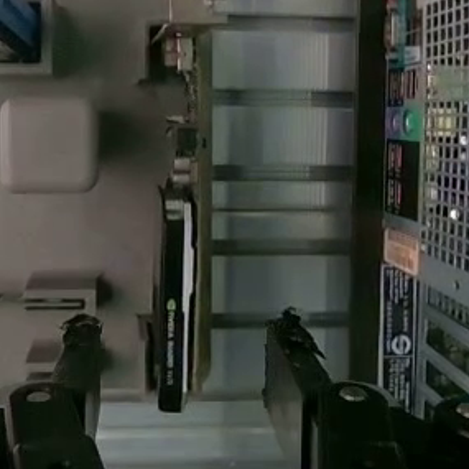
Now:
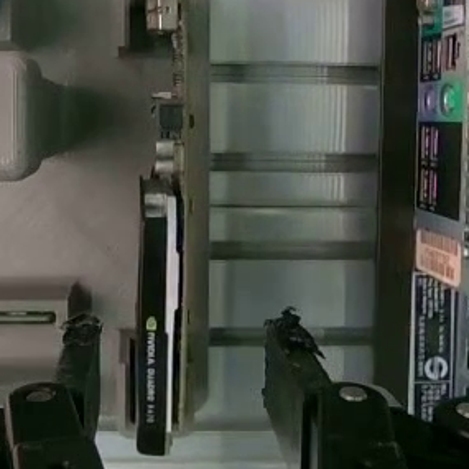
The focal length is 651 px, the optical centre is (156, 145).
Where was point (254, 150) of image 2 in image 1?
[249, 163]
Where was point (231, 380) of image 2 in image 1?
[230, 358]
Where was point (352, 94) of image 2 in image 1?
[332, 115]
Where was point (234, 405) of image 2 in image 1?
[233, 379]
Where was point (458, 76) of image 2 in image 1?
[416, 103]
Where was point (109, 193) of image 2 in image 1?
[127, 199]
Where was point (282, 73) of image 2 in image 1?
[273, 97]
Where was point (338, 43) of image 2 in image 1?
[319, 72]
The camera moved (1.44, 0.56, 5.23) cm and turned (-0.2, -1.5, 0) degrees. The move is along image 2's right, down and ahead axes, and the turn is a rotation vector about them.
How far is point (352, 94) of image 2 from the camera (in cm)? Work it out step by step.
In image 1: (332, 115)
Lens distortion: small
With the camera's turn undone = (332, 115) rotated by (0.2, 1.5, 0) degrees = (350, 112)
Shift in y = 112 - 94 = 18 px
Pixels from centre = 112 - 145 = -33 px
Depth = (focal length · move down - pixels from centre · move ahead) / shift = (651 · 0.56 - (-33) · 5.23) / 18 = (364.56 - (-172.59)) / 18 = 537.15 / 18 = 29.8 cm
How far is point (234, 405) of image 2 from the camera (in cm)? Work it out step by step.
In image 1: (233, 379)
Lens distortion: small
With the camera's turn undone = (233, 379) rotated by (0.2, 1.5, 0) degrees = (250, 377)
Shift in y = 377 - 405 = -28 px
Pixels from centre = 377 - 145 = 232 px
Depth = (focal length · move down - pixels from centre · move ahead) / shift = (651 · 0.56 - 232 · 5.23) / (-28) = (364.56 - 1213.36) / (-28) = -848.8 / (-28) = 30.3 cm
